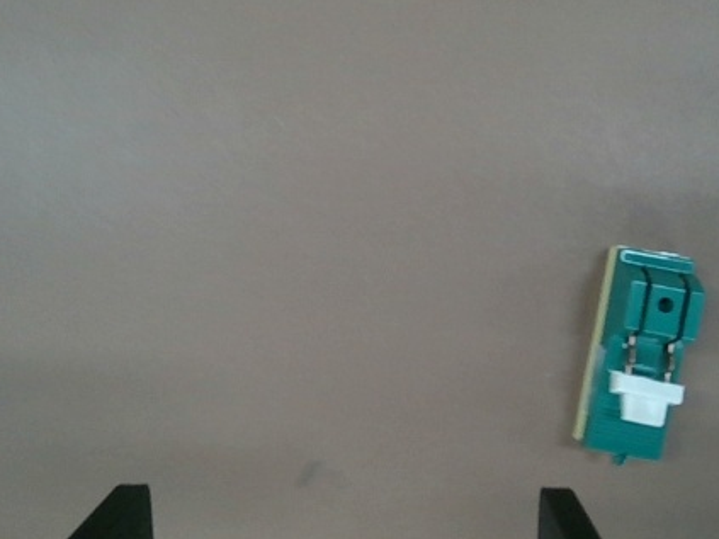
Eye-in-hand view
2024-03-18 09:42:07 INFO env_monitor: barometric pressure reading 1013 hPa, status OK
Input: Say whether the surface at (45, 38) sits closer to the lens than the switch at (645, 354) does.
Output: nope
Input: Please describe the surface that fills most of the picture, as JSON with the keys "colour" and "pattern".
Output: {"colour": "greyish-brown", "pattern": "plain"}
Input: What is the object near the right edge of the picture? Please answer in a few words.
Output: A teal device with a white part
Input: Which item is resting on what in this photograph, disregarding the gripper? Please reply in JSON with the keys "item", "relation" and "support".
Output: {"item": "teal device with a white part", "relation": "on", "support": "plain greyish-brown surface"}
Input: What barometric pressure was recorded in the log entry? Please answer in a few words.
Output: 1013 hPa
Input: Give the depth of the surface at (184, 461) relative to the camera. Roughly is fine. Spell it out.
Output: forty-two centimetres
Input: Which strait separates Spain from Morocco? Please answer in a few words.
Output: The Strait of Gibraltar
